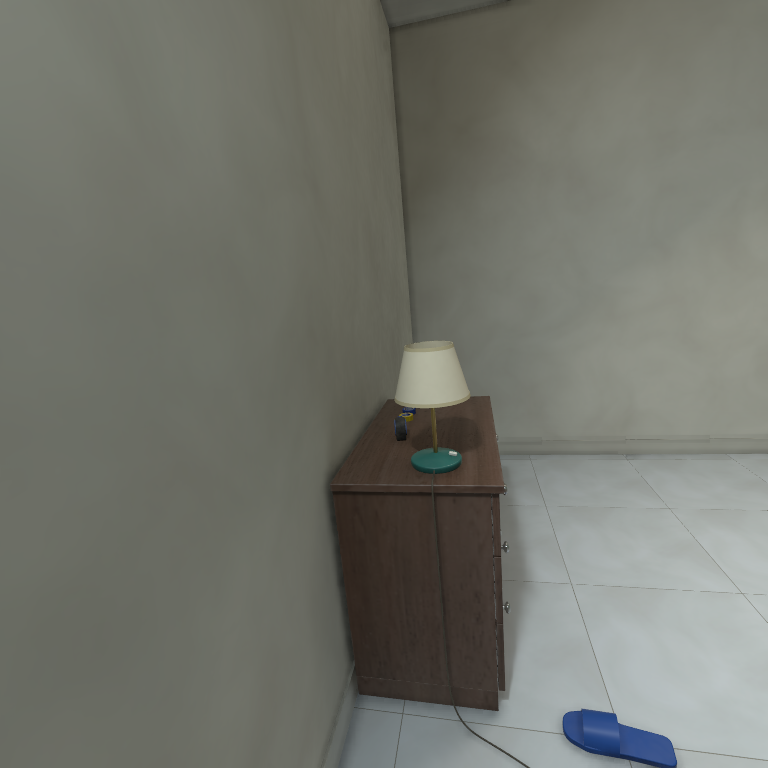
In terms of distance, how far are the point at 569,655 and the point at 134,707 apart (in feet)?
4.301

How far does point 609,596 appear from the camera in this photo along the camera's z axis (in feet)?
5.062

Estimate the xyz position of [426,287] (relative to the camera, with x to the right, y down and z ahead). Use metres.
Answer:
(0.272, -0.617, 2.674)

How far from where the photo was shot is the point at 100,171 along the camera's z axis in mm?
460

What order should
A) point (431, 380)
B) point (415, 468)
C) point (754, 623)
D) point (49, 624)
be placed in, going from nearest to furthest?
point (49, 624) → point (431, 380) → point (415, 468) → point (754, 623)

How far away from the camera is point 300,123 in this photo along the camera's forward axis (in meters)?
1.029

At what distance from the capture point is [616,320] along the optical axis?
2.502 metres

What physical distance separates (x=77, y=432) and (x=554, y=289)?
257.3 centimetres

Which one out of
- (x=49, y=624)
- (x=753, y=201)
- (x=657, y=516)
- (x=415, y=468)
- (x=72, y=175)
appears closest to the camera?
(x=49, y=624)

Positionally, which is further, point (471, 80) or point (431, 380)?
point (471, 80)

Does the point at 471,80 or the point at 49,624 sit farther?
the point at 471,80

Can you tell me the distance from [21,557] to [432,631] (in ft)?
3.446

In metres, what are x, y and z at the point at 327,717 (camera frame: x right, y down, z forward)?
(-0.141, 0.831, 1.041)

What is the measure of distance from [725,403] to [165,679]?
3.049 meters

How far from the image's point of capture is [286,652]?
2.761 ft

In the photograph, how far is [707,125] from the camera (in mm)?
2190

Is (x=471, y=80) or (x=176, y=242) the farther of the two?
(x=471, y=80)

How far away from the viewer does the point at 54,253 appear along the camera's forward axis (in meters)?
0.406

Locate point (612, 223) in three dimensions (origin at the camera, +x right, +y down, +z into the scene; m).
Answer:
(1.304, -0.916, 2.384)

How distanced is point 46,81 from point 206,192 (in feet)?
0.810

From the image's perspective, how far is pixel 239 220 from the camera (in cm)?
73.6

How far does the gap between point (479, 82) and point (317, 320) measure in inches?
82.75

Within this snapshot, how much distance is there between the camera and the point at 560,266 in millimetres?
2491
